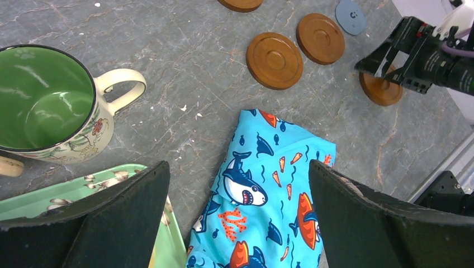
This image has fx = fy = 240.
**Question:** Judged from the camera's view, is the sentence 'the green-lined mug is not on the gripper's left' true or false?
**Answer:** false

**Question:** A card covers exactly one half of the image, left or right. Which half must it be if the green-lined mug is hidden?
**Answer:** left

